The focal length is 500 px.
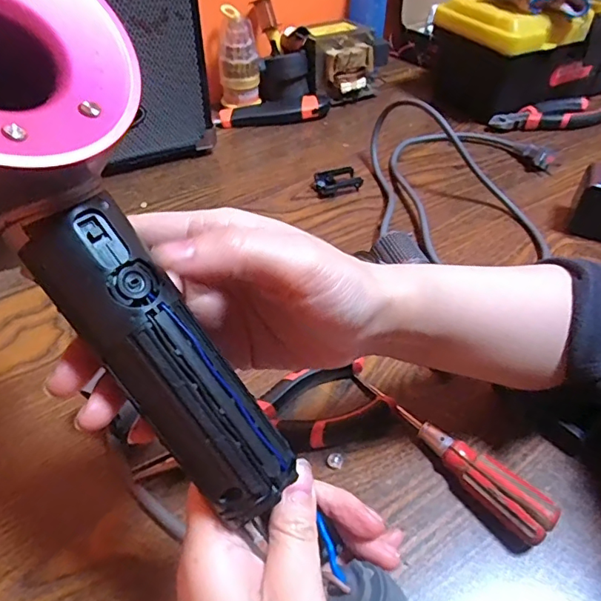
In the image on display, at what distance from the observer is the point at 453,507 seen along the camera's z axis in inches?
11.29

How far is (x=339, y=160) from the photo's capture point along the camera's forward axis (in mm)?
561

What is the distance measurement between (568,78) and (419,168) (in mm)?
268

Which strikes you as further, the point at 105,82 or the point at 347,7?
the point at 347,7

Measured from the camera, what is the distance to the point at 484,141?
59.5 centimetres

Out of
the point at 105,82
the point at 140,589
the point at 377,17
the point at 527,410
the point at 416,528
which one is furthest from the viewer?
the point at 377,17

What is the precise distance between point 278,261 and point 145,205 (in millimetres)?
362

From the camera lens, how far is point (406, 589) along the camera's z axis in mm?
258

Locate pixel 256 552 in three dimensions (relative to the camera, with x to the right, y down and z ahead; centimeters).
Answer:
(-1.6, 9.0, 17.9)

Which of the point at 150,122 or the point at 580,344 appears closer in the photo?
the point at 580,344

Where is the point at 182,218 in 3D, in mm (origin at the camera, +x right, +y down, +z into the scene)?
(-46, -32, 193)

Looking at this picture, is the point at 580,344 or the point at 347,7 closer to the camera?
the point at 580,344

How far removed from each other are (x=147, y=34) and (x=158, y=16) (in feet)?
0.063

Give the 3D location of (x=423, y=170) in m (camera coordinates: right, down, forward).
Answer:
(0.136, -0.144, 0.548)

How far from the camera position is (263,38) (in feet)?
2.014

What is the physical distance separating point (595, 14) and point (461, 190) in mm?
283

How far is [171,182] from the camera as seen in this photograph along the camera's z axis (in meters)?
0.519

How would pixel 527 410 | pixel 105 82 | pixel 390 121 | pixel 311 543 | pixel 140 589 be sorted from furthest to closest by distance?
pixel 390 121
pixel 527 410
pixel 140 589
pixel 311 543
pixel 105 82

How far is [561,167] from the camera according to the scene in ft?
1.791

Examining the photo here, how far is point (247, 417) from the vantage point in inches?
6.76

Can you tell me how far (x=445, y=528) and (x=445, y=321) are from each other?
128 millimetres

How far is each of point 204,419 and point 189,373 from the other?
1.6 cm

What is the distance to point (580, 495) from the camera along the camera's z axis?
0.293 meters
